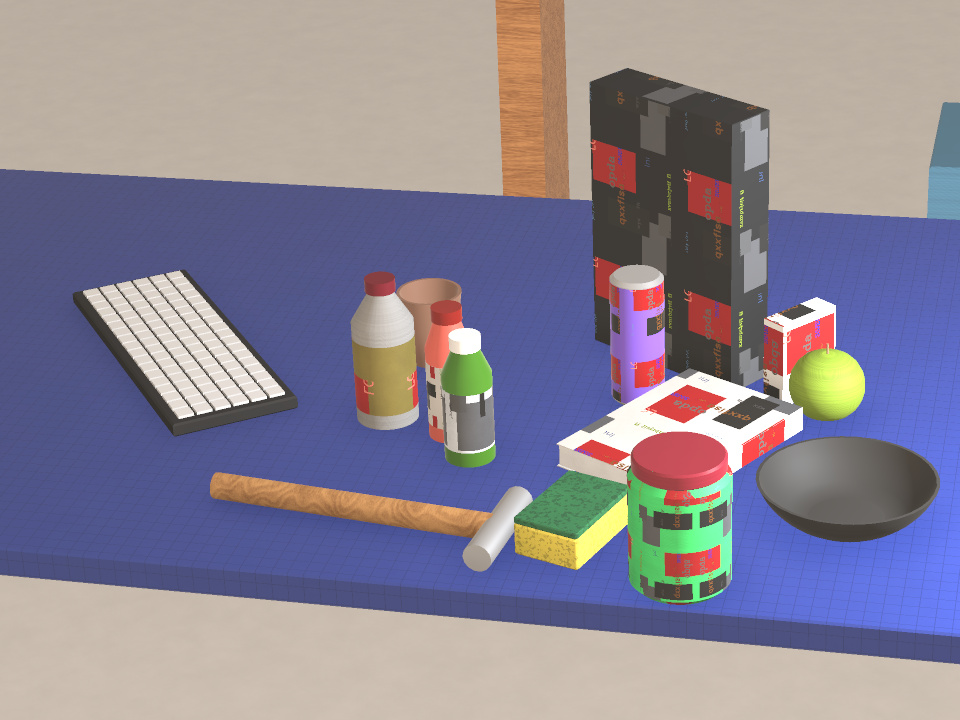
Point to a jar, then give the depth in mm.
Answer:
(679, 518), 2082 mm

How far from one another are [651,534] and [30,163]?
147.75 inches

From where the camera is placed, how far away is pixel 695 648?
12.176 ft

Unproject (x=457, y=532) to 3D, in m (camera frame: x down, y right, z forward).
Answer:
(0.155, -0.020, 2.233)

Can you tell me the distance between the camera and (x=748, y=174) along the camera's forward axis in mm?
2390

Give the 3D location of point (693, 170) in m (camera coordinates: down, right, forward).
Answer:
(-0.183, 0.206, 2.408)

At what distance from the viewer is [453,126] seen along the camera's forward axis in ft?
18.768

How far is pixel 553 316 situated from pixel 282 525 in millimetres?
500

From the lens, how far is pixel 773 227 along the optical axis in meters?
2.847

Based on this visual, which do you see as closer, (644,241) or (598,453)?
(598,453)

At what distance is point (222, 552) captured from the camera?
2237 mm

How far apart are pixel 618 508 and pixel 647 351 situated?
0.249m

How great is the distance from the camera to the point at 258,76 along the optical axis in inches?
239.53

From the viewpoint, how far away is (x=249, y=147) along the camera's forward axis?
18.547ft

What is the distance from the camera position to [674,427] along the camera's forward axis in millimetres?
2366

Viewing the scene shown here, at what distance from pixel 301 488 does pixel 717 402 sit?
0.419m

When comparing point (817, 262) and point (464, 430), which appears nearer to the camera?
point (464, 430)

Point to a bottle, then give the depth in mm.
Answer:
[384,357], 2403 mm

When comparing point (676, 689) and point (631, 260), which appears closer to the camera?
point (631, 260)
